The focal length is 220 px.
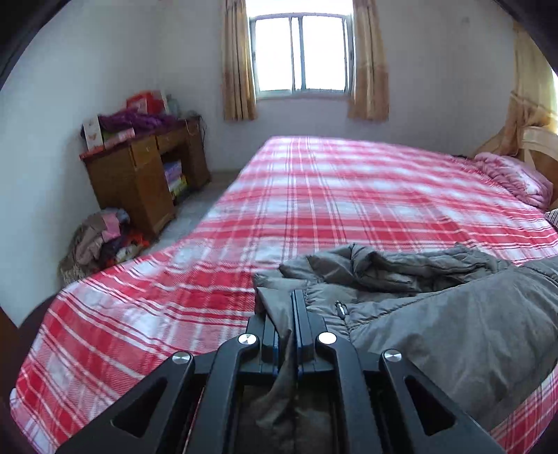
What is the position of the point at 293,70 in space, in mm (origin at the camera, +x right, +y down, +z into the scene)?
(122, -1625, 1579)

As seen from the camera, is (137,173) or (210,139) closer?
(137,173)

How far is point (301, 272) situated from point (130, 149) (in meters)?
1.345

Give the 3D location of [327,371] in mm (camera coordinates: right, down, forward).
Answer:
(17, 47, 67)

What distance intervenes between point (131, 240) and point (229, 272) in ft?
4.358

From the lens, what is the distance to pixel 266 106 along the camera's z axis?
1761 mm

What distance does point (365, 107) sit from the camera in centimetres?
156.9

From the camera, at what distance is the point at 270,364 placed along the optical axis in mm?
74

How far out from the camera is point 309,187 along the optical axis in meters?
0.578

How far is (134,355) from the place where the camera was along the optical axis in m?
0.193

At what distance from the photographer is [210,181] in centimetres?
219.2

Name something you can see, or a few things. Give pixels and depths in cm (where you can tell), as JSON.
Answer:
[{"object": "wooden desk", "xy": [140, 175], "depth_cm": 113.8}, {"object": "grey puffer jacket", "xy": [453, 314]}, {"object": "window", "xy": [300, 52]}, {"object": "red plaid bed", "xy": [349, 196], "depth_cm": 52.6}]

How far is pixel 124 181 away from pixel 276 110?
1465mm

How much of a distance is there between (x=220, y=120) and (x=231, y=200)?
1.784 m

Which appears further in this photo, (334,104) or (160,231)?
(334,104)

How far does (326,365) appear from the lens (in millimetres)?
69

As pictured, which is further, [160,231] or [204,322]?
[160,231]

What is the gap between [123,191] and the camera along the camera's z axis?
116.7cm
